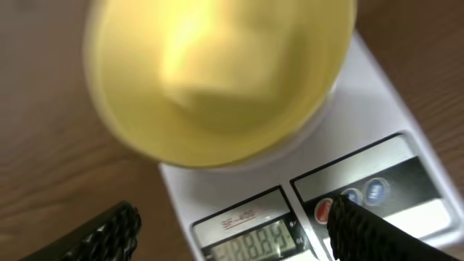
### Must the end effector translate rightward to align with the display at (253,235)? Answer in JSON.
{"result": true}

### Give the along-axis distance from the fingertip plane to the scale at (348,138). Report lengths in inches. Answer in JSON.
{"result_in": 2}

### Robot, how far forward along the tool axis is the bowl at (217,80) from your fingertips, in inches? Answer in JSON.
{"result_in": 3}

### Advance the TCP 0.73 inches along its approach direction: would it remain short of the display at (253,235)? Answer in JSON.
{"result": true}

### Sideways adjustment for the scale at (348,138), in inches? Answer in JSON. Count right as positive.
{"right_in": 3}

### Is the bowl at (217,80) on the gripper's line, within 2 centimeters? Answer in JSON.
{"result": false}

